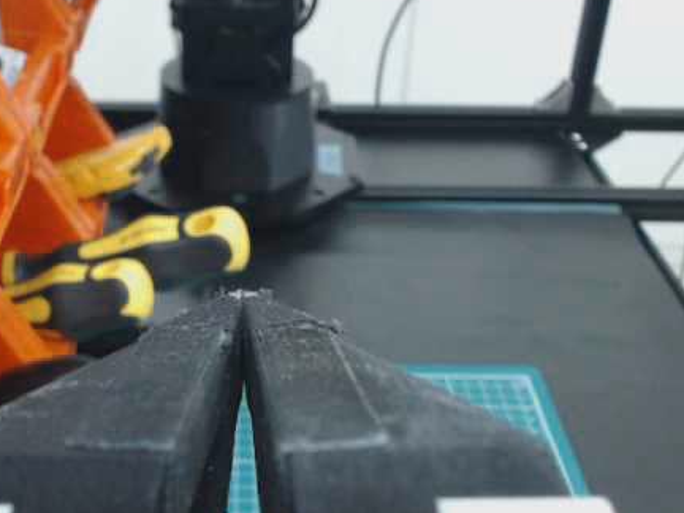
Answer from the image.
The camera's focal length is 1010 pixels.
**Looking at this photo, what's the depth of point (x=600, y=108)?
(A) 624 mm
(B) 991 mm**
B

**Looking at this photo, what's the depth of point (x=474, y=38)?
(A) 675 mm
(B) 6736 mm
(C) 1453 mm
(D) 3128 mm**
C

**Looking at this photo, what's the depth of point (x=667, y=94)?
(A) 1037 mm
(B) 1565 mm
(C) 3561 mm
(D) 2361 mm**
B

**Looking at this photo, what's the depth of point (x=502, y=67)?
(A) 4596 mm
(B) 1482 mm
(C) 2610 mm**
B

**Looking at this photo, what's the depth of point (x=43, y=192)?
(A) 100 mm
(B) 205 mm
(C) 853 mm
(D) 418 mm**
D

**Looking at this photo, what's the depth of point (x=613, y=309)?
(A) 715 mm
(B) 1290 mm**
A

